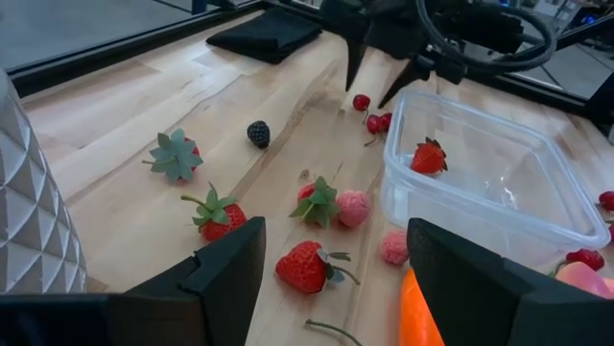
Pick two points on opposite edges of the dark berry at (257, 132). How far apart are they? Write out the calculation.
Physical size ~ 2.8 cm
Opposite edges: (253, 122), (265, 147)
Apparent size = sqrt((265 - 253)**2 + (147 - 122)**2) = 28 px
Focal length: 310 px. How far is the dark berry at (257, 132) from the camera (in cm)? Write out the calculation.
Distance = focal length * physical size / apparent size = 310 * 2.8 / 28 = 31.0 cm
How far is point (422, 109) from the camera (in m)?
0.36
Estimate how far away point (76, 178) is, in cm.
24.2
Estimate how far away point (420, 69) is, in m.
0.36
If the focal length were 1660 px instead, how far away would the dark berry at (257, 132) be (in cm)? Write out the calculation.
Distance = focal length * physical size / apparent size = 1660 * 2.8 / 28 = 166.0 cm
